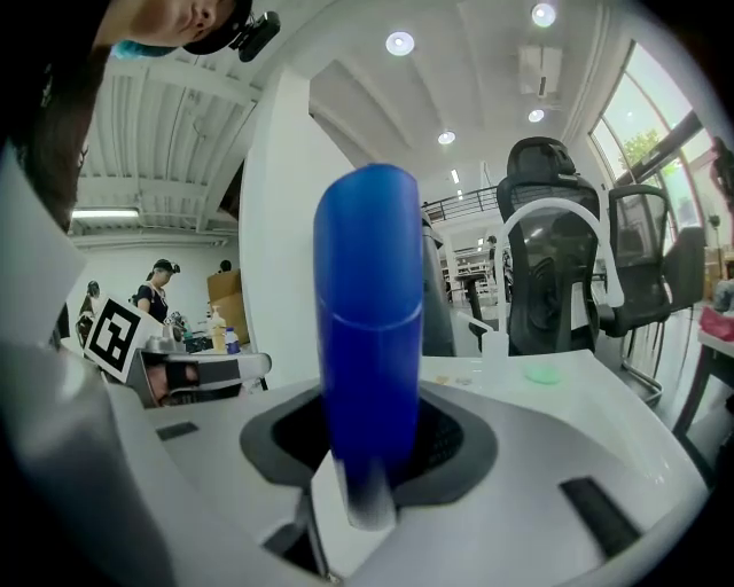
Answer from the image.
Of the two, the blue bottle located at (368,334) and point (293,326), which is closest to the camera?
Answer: The blue bottle located at (368,334) is closer to the camera.
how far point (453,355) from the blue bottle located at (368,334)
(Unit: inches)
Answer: Roughly 30.8 inches in a straight line.
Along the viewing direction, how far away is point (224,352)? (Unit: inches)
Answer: Somewhere near 32.8 inches.
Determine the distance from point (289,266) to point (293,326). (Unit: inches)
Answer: approx 9.3 inches
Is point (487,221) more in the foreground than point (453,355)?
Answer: Nope
